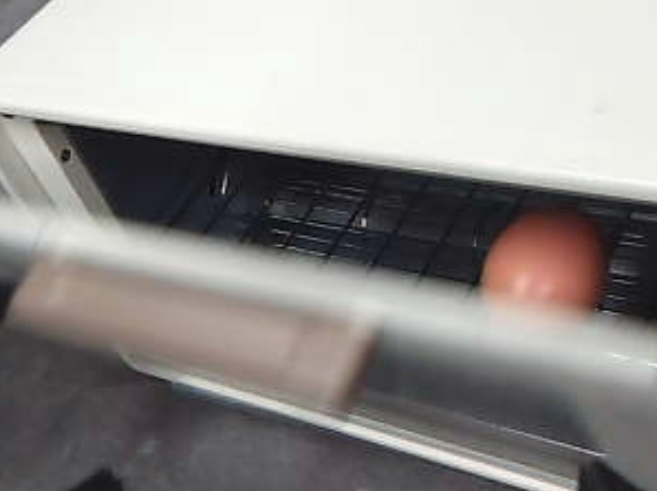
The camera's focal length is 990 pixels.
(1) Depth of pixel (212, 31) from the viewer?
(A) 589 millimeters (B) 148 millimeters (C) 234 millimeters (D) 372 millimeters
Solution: D
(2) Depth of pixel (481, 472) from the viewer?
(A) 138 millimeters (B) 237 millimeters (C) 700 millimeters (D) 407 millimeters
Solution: D
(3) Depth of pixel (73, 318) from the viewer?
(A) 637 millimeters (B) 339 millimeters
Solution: B
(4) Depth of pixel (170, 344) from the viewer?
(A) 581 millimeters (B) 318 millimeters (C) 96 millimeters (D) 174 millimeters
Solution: B
